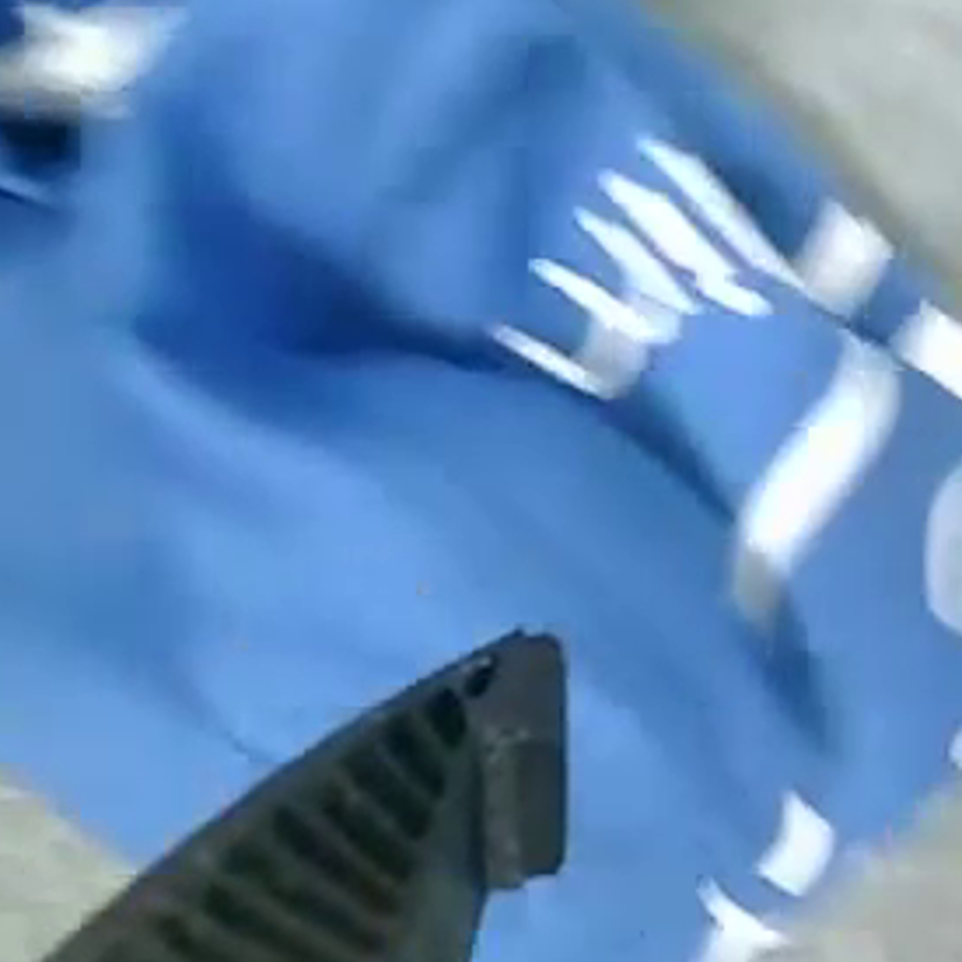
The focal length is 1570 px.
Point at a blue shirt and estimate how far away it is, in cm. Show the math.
Position in the image: (330, 397)
Opposite edges: (49, 799), (694, 57)
Span in pixels = sqrt((694 - 49)^2 + (799 - 57)^2) = 983 px
Real span ≈ 12.5 cm
Depth = focal length * real span / span in pixels = 1570 * 12.5 / 983 = 20.0 cm
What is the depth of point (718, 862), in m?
0.21
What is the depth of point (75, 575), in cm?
19.4
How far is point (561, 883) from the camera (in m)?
0.21
